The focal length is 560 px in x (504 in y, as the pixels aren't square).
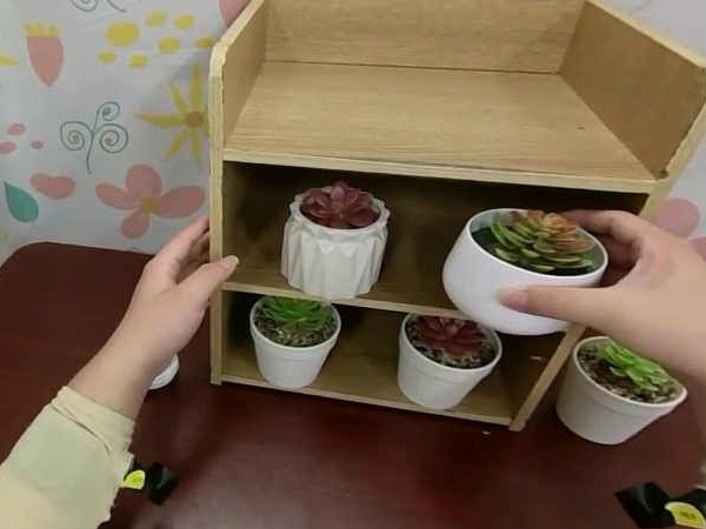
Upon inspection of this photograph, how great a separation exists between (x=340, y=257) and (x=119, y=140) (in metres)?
0.379

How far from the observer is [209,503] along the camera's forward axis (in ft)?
1.671

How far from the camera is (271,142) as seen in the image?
0.433 metres

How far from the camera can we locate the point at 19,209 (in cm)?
72.8

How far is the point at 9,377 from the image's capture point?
0.561 metres

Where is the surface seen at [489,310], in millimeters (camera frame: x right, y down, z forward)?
(91, 35, 430)

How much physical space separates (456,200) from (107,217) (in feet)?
1.536

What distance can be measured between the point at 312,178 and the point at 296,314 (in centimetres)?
19.4

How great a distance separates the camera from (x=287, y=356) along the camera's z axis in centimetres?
56.6

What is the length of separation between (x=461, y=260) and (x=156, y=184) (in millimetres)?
447

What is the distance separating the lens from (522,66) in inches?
24.76

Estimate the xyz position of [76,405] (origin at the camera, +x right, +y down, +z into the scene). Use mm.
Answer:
(-199, 117, 379)

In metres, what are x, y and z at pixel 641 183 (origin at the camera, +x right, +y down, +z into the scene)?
(0.192, -0.064, 0.447)

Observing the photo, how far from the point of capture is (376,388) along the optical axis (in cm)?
64.2

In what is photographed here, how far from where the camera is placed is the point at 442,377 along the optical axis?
58.7cm

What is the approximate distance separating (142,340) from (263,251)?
0.198 meters

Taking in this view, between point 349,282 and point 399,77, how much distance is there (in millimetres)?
259

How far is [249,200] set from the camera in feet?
2.021
